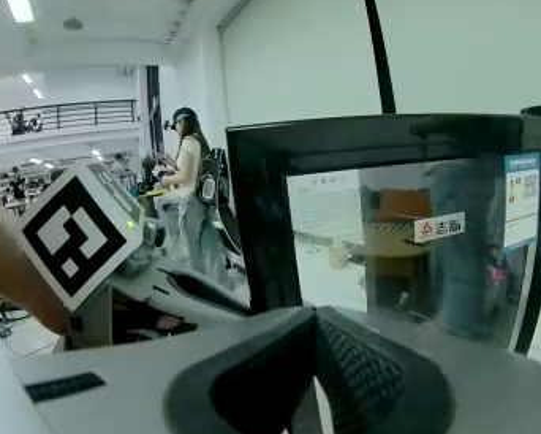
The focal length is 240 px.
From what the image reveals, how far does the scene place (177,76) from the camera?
2935mm

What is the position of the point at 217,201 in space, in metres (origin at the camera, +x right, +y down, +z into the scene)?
(-0.400, -0.109, 1.809)

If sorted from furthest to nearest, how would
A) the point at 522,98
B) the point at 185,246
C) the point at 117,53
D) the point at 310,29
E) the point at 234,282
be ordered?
the point at 117,53 → the point at 234,282 → the point at 185,246 → the point at 310,29 → the point at 522,98

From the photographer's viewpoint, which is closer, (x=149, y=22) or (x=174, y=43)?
(x=149, y=22)

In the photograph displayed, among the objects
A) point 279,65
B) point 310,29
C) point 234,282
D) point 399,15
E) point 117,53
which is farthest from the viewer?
point 117,53

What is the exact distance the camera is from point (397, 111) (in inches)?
38.38

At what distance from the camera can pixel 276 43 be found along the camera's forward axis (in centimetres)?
151.3

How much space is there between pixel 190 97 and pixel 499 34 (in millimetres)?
2865

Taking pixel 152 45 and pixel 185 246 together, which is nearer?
pixel 185 246

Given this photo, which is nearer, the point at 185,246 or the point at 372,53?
the point at 372,53

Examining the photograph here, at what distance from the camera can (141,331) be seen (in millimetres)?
170

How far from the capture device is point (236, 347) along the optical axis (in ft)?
0.249

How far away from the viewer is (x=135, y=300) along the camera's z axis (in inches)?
6.30

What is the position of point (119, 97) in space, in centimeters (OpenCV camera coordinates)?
(-471.0, -342.5, 631.9)

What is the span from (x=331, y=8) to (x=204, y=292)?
1571mm

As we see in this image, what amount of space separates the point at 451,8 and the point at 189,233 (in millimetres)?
2178

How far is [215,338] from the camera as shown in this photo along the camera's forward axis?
8.2cm

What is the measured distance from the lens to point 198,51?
221.1 centimetres

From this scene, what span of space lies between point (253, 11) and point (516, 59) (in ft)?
6.556

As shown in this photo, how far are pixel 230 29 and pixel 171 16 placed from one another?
0.913m

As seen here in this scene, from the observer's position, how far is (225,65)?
2.212 m

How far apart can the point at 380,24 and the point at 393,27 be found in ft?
0.263

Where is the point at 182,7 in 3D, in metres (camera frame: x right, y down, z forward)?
(-1.097, -2.275, 2.077)
